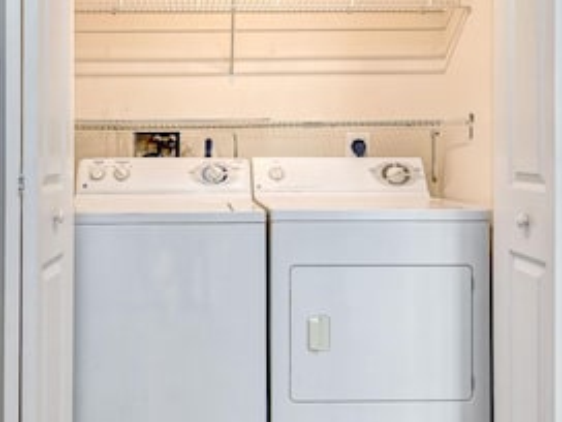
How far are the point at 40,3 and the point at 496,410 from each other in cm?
169

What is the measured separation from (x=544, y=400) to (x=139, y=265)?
1.12 metres

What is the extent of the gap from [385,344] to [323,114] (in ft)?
3.71

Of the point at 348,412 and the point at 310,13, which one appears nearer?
the point at 348,412

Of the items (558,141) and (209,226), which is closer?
(558,141)

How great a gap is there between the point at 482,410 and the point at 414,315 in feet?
1.13

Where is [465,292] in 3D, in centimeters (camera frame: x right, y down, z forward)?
(54, 23, 238)

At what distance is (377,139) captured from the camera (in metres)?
3.19

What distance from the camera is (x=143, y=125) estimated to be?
10.1 feet

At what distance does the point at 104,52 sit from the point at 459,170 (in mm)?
1456

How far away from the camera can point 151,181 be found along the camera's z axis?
2888 millimetres

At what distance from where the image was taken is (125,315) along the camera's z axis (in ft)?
7.42

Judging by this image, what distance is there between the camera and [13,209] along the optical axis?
5.61 ft

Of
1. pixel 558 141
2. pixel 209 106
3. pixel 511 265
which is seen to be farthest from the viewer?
pixel 209 106

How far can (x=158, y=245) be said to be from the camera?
227cm

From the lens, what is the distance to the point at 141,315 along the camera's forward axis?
7.45ft

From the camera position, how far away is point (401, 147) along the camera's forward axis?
10.5 ft

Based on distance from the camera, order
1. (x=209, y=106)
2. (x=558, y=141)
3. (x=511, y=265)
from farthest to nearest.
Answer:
(x=209, y=106) → (x=511, y=265) → (x=558, y=141)

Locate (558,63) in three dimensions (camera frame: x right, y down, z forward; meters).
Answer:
(0.63, -0.34, 1.82)

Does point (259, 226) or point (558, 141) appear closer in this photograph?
point (558, 141)

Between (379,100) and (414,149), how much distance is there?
25cm

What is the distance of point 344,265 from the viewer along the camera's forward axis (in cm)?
235

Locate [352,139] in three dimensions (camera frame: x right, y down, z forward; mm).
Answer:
(284, -293, 3163)
